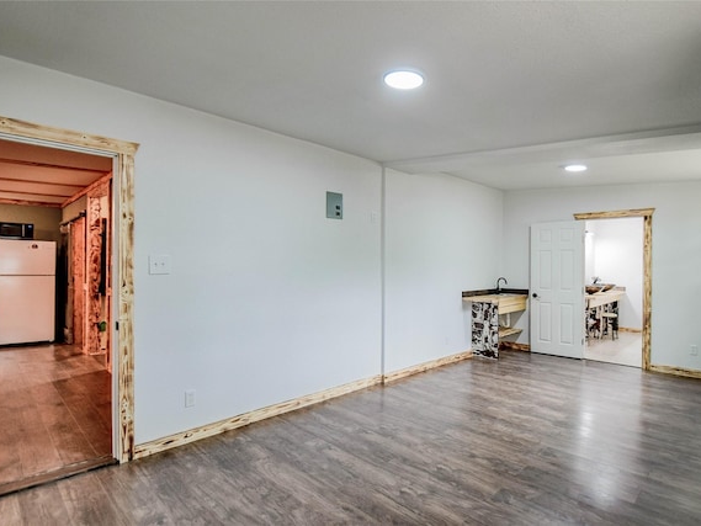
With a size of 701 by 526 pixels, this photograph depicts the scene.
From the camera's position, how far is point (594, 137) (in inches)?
141

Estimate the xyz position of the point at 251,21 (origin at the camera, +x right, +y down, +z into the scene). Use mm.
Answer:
(-436, -1070, 1949)

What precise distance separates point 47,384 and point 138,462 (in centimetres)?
260

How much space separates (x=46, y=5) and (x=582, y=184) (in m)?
6.09

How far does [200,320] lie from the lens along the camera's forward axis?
3293 mm

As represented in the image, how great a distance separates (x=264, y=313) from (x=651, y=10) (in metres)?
3.14

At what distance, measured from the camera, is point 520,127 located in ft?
11.1

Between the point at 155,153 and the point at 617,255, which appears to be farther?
the point at 617,255

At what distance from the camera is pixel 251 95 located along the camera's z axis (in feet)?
9.40

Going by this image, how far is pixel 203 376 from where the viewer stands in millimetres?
3332

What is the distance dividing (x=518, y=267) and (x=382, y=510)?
5276mm

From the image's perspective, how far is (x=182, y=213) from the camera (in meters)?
3.18

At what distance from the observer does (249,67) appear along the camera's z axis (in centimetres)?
242

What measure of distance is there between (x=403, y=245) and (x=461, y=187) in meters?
1.58

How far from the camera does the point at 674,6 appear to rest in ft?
5.62

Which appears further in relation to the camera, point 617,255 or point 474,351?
point 617,255

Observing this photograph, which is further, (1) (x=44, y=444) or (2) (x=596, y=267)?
(2) (x=596, y=267)

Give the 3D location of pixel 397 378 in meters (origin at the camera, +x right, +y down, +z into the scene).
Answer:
(0.54, 1.32, 4.97)

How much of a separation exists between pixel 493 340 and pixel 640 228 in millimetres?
4936

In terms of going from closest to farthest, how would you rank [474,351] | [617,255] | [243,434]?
[243,434] → [474,351] → [617,255]

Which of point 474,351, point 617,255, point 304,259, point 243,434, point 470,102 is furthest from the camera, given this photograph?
point 617,255

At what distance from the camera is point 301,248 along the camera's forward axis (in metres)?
4.00

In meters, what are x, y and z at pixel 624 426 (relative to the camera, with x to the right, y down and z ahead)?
(2.27, 1.36, 3.55)
